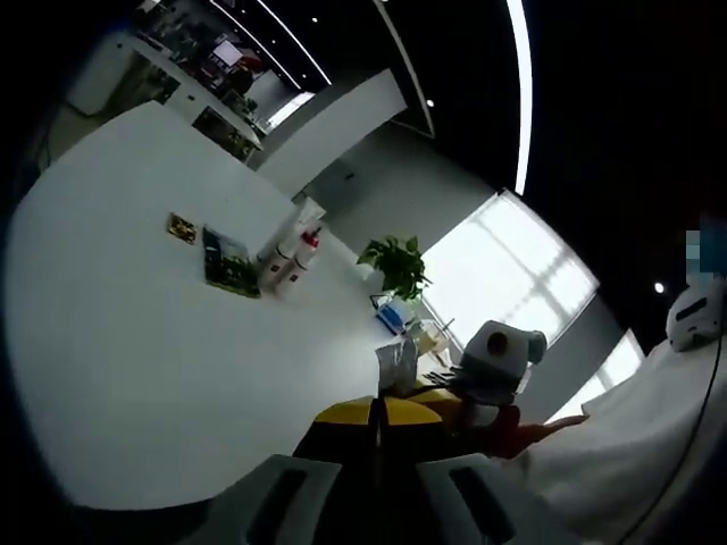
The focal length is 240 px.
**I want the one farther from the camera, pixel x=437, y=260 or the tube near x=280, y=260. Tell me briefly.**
I'd go with pixel x=437, y=260.

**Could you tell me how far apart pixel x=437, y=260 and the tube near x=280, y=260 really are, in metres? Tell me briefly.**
Around 2.37 metres.

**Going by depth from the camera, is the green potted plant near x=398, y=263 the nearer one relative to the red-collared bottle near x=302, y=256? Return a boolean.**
false

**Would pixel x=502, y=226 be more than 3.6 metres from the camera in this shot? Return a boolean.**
false

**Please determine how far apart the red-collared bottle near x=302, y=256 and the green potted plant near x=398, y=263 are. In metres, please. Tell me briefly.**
roughly 0.83 metres

